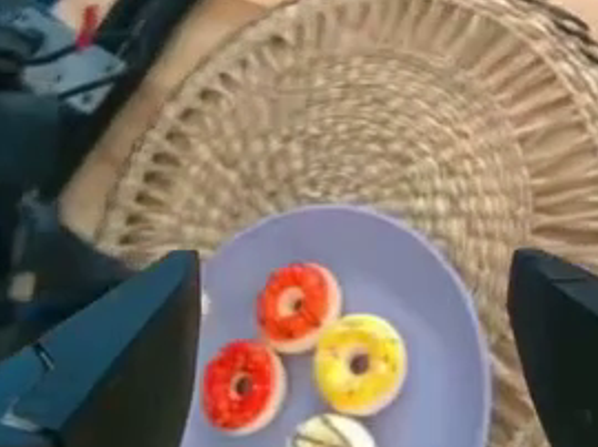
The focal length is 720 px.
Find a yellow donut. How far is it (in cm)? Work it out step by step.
Position in the image: (362, 359)
Edges: (361, 315), (361, 414)
Apparent size = 414 - 315 = 99 px
True size ≈ 4.7 cm
Depth = focal length × true size / apparent size = 720 × 4.7 / 99 = 34.2 cm
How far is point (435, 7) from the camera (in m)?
0.453
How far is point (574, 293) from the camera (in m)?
0.088
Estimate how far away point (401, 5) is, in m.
0.470
